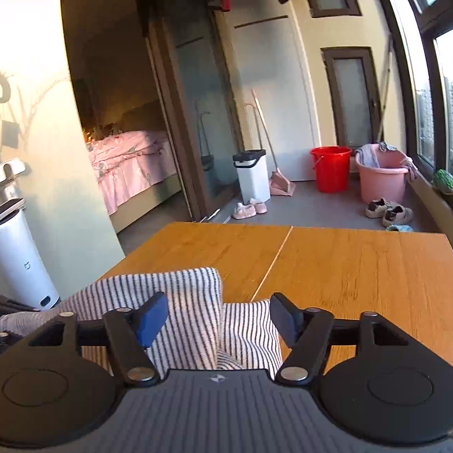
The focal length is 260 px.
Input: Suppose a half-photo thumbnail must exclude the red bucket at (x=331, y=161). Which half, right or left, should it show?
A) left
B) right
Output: A
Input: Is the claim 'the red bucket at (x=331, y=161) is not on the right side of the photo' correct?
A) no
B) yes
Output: A
